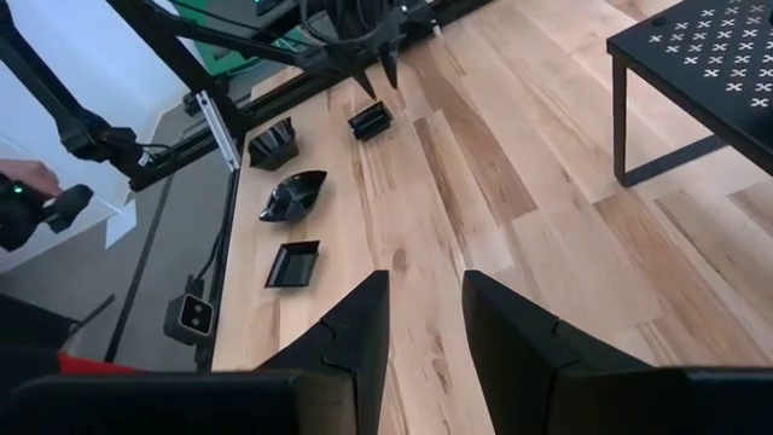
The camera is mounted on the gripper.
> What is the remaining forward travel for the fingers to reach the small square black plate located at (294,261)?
34 cm
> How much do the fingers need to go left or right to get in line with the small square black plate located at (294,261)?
14 cm left
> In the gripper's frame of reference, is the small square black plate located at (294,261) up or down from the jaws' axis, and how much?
17 cm down
